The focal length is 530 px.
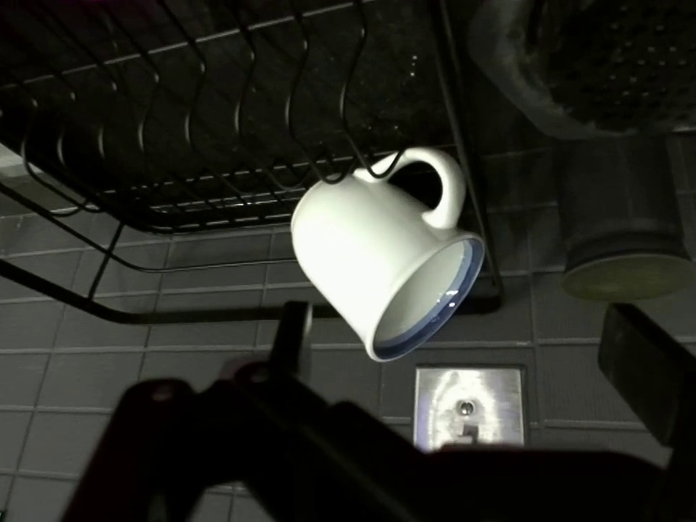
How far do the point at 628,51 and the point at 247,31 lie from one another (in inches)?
6.84

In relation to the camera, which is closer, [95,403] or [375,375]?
[375,375]

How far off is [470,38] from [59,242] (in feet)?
1.61

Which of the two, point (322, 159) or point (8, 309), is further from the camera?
point (8, 309)

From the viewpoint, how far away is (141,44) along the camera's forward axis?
0.26m

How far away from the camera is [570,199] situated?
260 millimetres

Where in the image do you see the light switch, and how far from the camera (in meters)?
(470,395), 0.322 meters

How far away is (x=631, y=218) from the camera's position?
0.23 m

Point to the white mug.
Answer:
[362,242]

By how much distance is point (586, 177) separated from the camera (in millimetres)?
253

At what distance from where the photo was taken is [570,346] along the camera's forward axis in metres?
0.32

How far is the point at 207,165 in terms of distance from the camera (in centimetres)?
34.7

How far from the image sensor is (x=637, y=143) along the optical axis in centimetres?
24.8

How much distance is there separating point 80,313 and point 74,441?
0.364 ft

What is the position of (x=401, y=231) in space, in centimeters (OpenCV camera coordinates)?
(2.9, -1.6, 28.6)

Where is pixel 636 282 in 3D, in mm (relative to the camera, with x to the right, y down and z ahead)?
(136, 10, 248)

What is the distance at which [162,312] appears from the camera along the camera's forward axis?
0.44 m

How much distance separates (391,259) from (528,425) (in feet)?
0.42

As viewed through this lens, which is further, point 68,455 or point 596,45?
point 68,455
